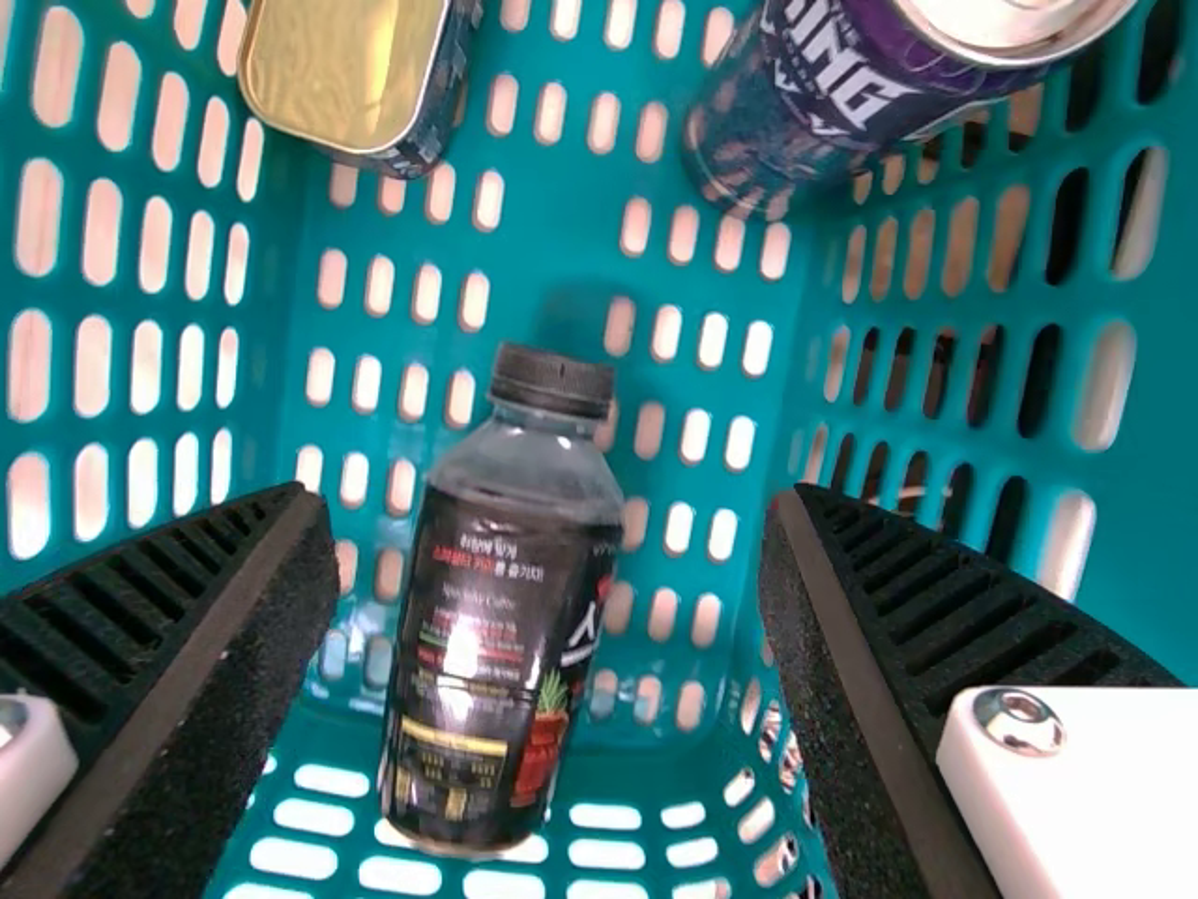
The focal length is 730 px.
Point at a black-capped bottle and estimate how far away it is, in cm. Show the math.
Location: (517, 529)
Edge pixels: (452, 849), (555, 356)
Size in pixels = sqrt((555 - 452)**2 + (849 - 356)**2) = 504 px
Actual size ~ 15.9 cm
Depth = focal length * actual size / size in pixels = 730 * 15.9 / 504 = 23.0 cm
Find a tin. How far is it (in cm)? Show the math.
Location: (360, 79)
Edge pixels: (242, 88), (459, 88)
Size in pixels = 459 - 242 = 217 px
Actual size ~ 6.7 cm
Depth = focal length * actual size / size in pixels = 730 * 6.7 / 217 = 22.5 cm
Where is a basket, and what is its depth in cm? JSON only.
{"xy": [244, 313], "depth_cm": 24.3}
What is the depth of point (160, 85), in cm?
19.1
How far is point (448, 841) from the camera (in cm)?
23.0
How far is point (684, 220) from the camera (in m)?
0.273
